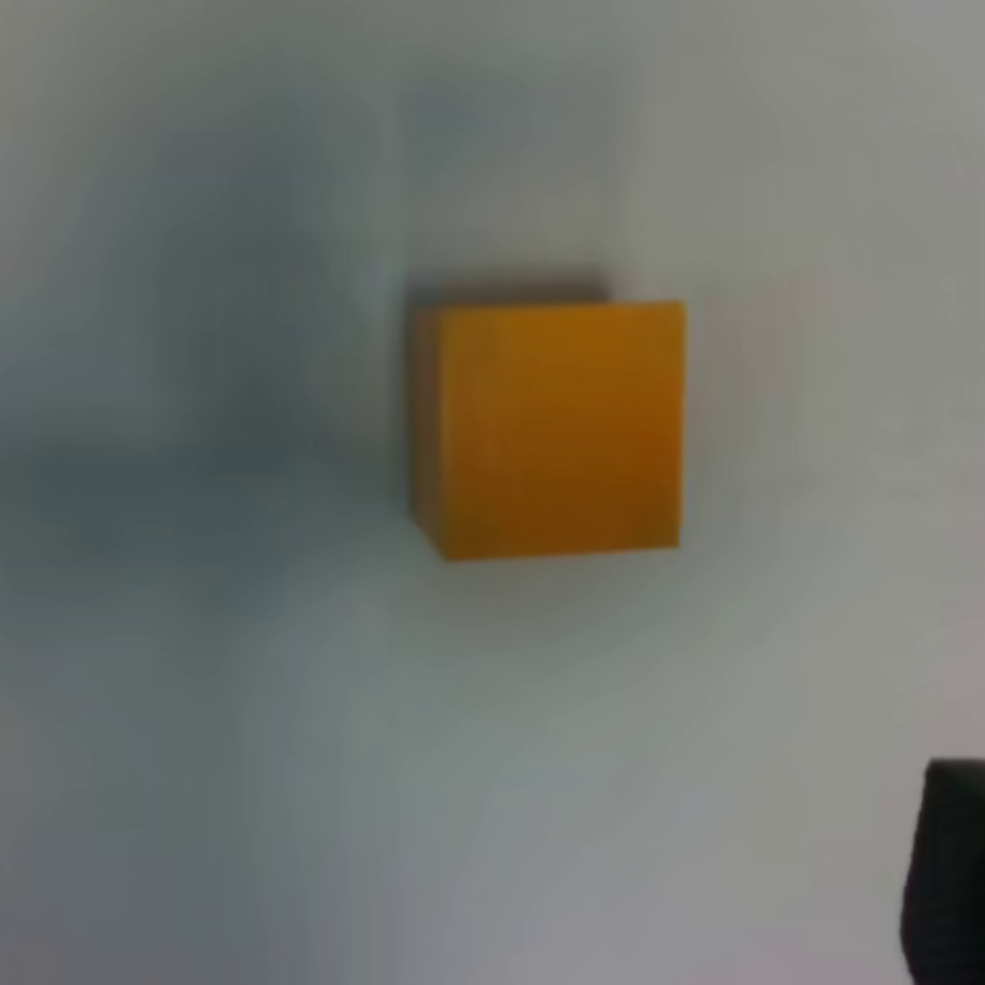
the orange cube ahead of fingertips along the gripper's pointing direction: 116 mm
the orange cube lateral position vs fingertips: right by 21 mm
